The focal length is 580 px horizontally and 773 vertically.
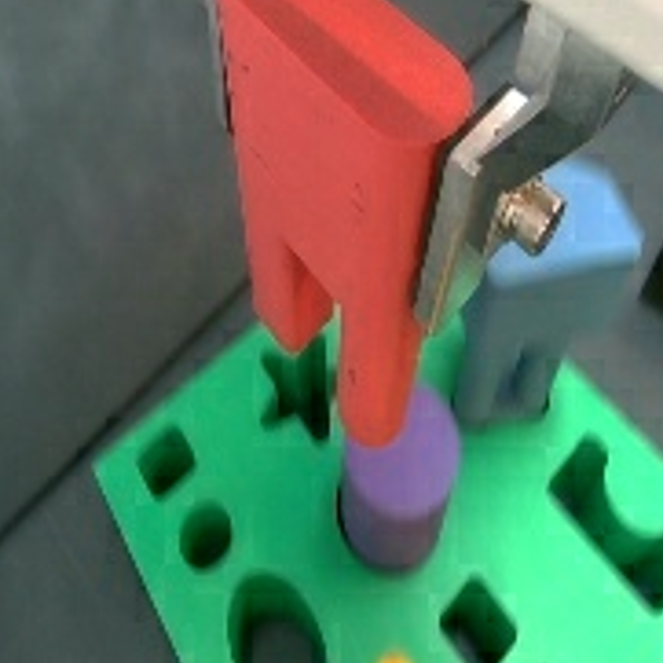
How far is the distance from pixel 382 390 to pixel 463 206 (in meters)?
0.067

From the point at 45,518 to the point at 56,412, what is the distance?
0.048 metres

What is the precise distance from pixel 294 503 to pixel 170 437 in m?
0.078

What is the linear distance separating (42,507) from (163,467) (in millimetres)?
86

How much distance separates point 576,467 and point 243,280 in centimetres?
23.4

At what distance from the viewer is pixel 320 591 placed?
0.270 metres

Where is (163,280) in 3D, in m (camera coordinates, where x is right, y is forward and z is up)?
(-0.113, 0.380, 0.026)

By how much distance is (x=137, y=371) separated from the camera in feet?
1.218

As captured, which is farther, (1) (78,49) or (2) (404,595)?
(1) (78,49)

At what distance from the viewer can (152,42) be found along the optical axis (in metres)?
0.371

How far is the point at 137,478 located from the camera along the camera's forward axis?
297 millimetres

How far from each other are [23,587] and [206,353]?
5.97 inches

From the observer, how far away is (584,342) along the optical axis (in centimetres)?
39.4

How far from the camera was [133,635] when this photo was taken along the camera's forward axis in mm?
308

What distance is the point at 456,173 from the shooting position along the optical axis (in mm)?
105

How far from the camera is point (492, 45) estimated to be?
1.806 feet

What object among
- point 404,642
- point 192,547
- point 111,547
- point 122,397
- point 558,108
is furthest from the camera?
point 122,397

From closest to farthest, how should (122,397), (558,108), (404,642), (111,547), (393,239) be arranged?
1. (558,108)
2. (393,239)
3. (404,642)
4. (111,547)
5. (122,397)

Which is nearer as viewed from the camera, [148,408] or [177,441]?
[177,441]

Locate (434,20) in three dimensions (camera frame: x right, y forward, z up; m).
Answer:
(0.090, 0.504, 0.207)

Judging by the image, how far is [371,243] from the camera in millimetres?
127

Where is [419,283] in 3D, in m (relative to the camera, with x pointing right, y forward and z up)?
(0.020, 0.135, 0.008)

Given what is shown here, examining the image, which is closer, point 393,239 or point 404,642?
point 393,239
